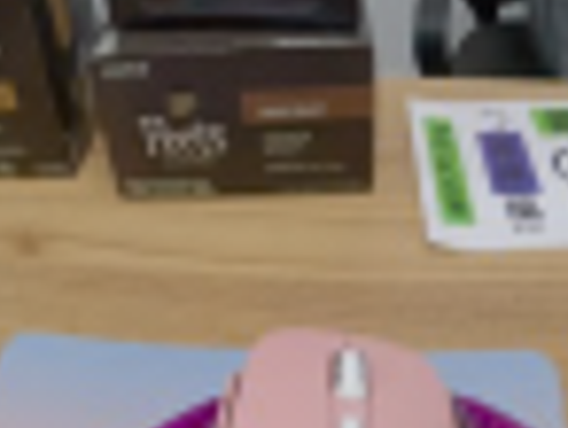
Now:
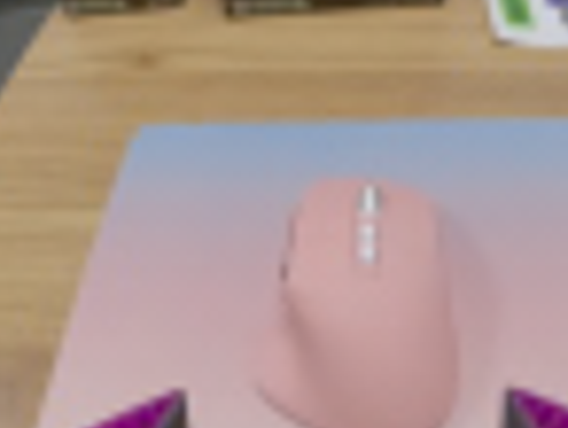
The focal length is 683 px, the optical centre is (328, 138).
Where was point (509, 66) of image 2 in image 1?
[444, 276]
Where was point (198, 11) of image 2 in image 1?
[90, 186]
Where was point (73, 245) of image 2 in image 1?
out of view
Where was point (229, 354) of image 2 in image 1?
out of view
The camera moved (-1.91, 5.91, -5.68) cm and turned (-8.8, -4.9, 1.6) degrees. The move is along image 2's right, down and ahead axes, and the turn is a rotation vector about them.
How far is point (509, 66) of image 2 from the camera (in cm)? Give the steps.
Match in image 1: (444, 276)
Lens distortion: too large to triangulate
Estimated depth: about 39.3 cm
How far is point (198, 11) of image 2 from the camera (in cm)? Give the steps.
Match in image 1: (90, 186)
Lens distortion: too large to triangulate
Estimated depth: about 47.0 cm
